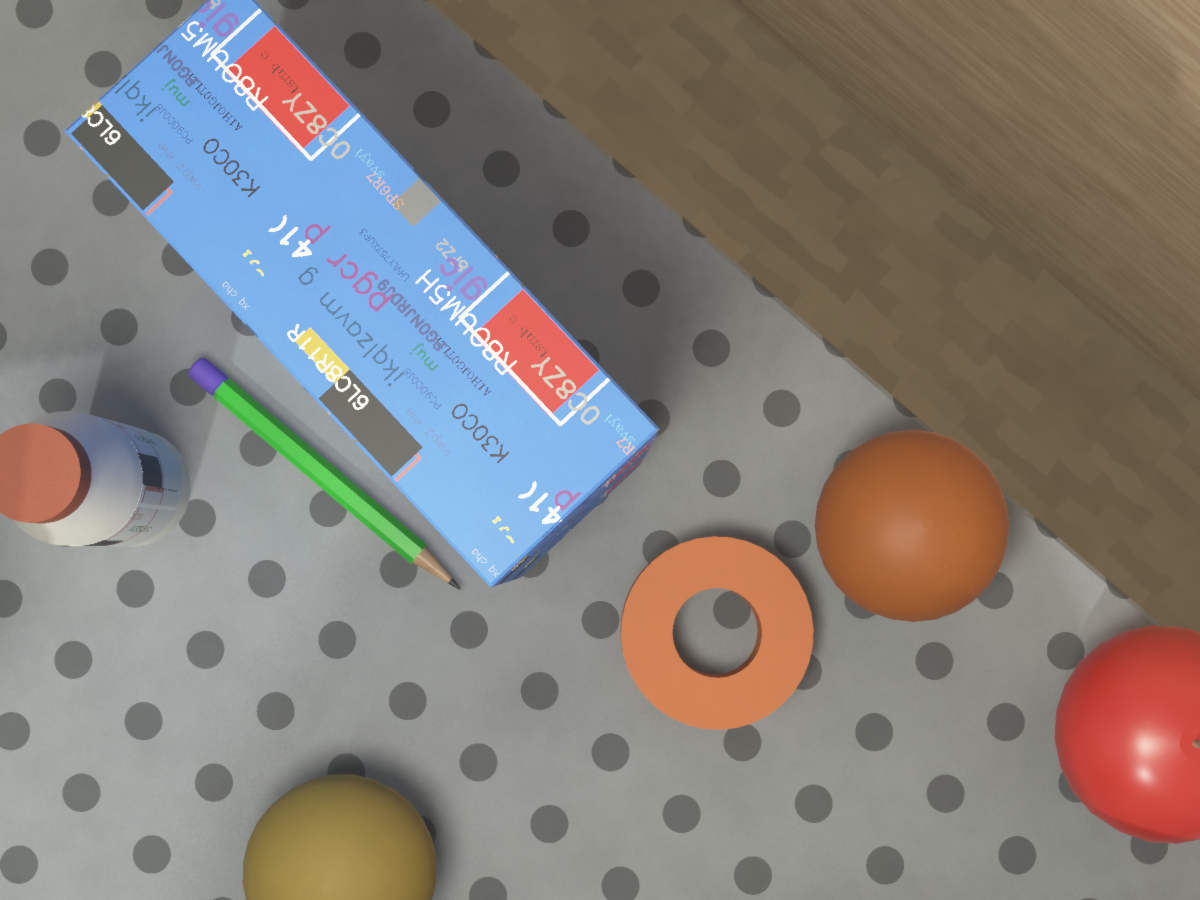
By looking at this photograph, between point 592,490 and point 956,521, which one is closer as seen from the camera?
point 592,490

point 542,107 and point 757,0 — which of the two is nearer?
point 542,107

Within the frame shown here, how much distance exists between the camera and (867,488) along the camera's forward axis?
645mm

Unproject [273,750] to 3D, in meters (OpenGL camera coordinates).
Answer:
(-0.119, -0.110, -0.698)

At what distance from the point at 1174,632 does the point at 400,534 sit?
10.80 inches

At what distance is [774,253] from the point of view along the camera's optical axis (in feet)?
4.51

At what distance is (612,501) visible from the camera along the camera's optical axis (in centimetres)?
70.3

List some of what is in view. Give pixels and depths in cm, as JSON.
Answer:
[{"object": "bottle", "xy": [91, 481], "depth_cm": 59.3}]

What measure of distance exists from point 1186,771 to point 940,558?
0.11 meters

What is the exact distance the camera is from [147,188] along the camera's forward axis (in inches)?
19.80

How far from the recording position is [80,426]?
60.4 cm

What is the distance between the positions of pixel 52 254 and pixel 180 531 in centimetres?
11.3

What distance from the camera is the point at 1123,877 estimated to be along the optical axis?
697 millimetres

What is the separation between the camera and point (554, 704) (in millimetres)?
699

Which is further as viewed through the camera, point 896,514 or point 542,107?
point 542,107

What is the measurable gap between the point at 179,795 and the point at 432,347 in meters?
0.27

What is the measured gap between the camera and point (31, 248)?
27.85 inches

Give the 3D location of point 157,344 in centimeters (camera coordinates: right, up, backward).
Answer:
(-16.4, 3.9, -70.6)
